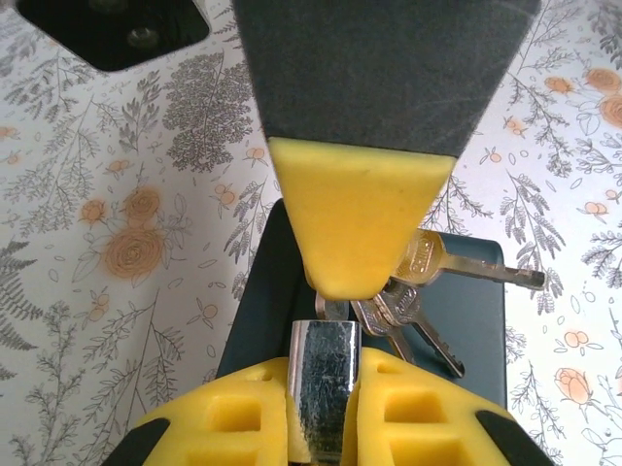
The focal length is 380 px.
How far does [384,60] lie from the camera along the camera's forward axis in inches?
2.45

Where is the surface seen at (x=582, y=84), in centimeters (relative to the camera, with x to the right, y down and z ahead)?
(23.2, -12.9, 32.4)

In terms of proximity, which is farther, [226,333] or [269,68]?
[226,333]

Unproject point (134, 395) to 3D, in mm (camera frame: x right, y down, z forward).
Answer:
(-106, 96, 222)

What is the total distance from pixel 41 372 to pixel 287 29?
267mm

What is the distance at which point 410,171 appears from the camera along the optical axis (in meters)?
0.07

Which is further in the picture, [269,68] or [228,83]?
[228,83]

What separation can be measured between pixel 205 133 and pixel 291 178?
11.12 inches

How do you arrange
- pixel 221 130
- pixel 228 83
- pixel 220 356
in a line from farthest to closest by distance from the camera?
1. pixel 228 83
2. pixel 221 130
3. pixel 220 356

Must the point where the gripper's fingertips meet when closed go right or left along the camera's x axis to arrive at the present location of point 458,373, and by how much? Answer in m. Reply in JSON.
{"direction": "right", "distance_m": 0.039}

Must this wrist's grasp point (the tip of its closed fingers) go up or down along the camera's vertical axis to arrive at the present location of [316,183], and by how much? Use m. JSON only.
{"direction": "up", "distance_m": 0.044}

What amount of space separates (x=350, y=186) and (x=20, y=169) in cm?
36.5

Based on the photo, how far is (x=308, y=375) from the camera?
7.4 cm

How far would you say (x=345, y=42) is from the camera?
0.201 ft

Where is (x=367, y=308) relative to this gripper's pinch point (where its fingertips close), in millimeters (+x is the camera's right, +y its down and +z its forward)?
(12, -15, 4)

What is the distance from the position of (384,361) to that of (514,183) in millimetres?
244

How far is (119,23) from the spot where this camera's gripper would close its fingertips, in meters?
0.11

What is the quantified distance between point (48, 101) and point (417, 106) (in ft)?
1.39

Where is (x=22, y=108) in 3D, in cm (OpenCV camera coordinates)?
(-28.2, -12.2, 36.3)

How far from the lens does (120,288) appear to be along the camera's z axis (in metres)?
0.26

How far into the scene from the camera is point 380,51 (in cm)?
6.1

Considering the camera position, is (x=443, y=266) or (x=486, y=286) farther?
(x=486, y=286)

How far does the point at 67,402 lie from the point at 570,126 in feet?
1.34

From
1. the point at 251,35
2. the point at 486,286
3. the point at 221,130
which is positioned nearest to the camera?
the point at 251,35

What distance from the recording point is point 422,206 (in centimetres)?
7.1

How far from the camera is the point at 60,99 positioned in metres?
0.37

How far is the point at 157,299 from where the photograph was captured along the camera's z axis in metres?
0.25
